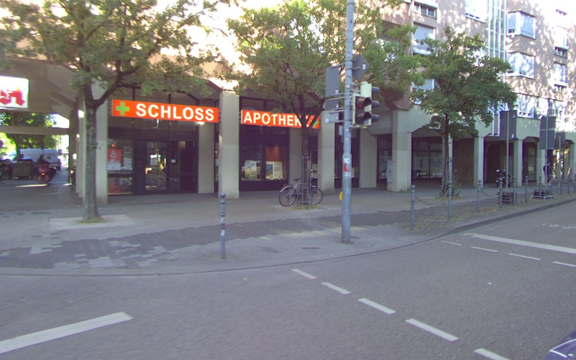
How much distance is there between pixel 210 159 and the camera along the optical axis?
56.1 feet

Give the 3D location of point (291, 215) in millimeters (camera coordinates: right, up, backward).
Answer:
(81, -969, -10670)

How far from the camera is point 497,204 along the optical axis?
14282 mm

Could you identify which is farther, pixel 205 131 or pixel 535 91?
pixel 535 91

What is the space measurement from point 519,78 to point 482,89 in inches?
565

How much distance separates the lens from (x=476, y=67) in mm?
16246

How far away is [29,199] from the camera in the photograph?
12881 mm

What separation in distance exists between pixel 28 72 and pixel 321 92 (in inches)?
464

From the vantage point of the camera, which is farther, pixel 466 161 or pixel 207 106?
pixel 466 161

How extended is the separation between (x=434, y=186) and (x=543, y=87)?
490 inches

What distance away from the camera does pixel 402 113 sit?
19993mm

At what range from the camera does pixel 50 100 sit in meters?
19.4

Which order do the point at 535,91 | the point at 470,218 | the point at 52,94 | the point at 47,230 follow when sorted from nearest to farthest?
1. the point at 47,230
2. the point at 470,218
3. the point at 52,94
4. the point at 535,91

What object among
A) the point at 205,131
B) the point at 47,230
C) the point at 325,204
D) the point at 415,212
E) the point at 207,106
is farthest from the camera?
the point at 205,131

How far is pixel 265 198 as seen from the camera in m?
14.7

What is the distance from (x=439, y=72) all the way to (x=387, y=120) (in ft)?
16.7

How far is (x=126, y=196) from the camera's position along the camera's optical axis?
14.2m

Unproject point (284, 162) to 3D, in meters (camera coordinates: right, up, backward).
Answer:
(-0.20, 0.89, -20.02)

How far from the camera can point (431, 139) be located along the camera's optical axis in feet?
83.4

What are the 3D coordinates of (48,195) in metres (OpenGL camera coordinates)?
(-9.54, -0.61, -14.38)

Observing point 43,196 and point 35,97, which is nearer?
point 43,196

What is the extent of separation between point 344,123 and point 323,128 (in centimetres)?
954

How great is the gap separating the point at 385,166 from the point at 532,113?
499 inches
